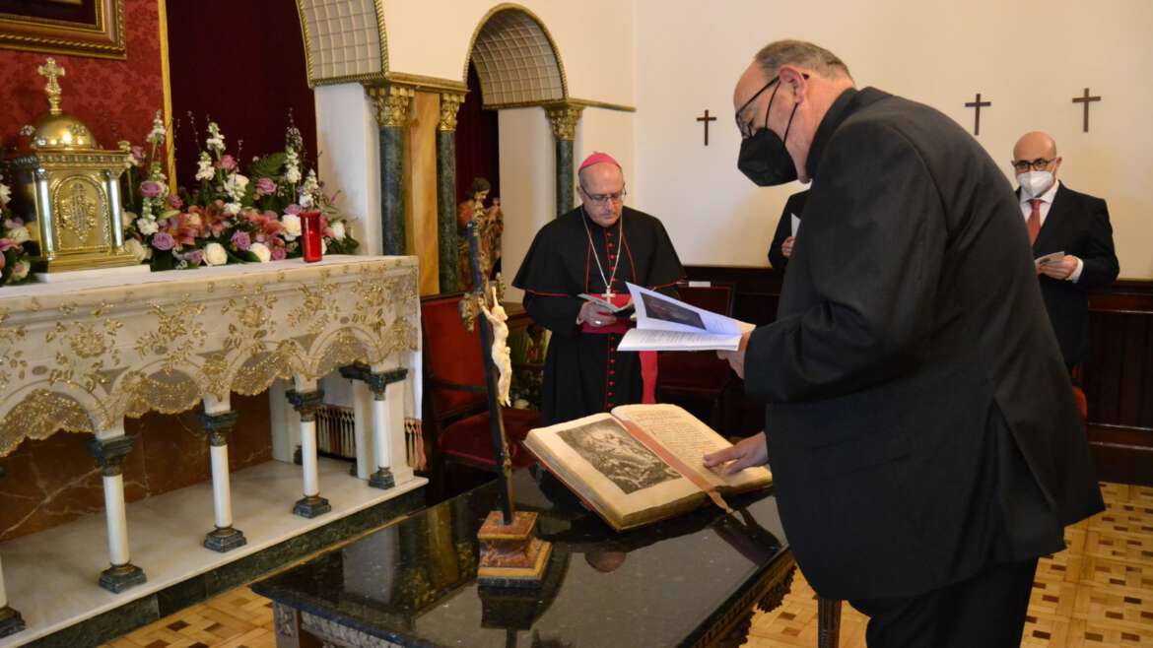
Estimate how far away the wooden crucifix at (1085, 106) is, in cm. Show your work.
Edges: (1098, 95), (1083, 132)
Actual span ~ 24.9 cm
Span in the image = sqrt((1098 - 1083)**2 + (132 - 95)**2) = 40 px
Focal length ~ 910 px
Depth = focal length * actual span / span in the image = 910 * 24.9 / 40 = 566.5 cm
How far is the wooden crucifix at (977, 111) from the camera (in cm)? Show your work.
Edges: (988, 100), (974, 135)
Actual span ~ 25.1 cm
Span in the image = sqrt((988 - 974)**2 + (135 - 100)**2) = 38 px
Depth = focal length * actual span / span in the image = 910 * 25.1 / 38 = 601.1 cm
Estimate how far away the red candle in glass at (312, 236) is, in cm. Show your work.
Edges: (310, 210), (313, 262)
Actual span ~ 24.7 cm
Span in the image = sqrt((313 - 310)**2 + (262 - 210)**2) = 52 px
Depth = focal length * actual span / span in the image = 910 * 24.7 / 52 = 432.2 cm
